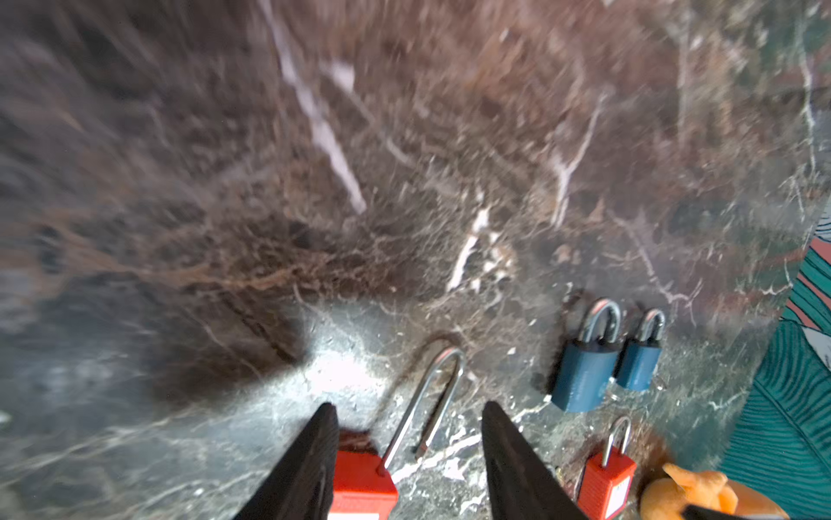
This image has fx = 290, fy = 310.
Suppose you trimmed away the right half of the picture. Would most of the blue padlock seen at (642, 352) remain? no
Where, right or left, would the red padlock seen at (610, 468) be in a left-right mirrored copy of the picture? left
